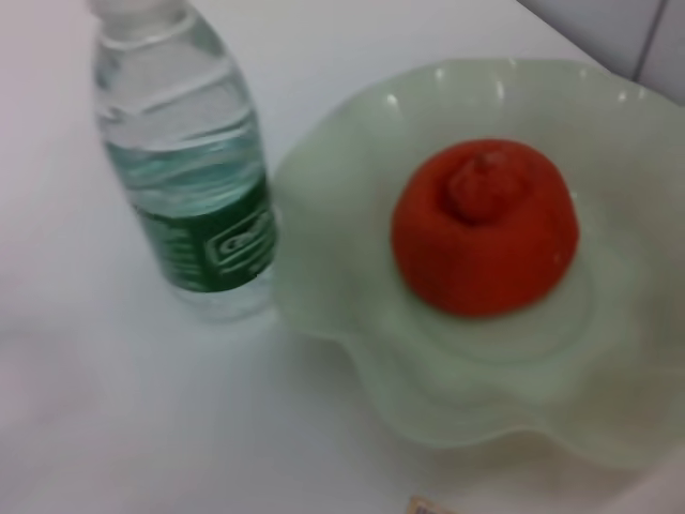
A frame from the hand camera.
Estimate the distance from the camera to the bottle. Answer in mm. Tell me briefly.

Estimated at 240 millimetres.

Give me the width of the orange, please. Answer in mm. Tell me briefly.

Best guess: 83 millimetres.

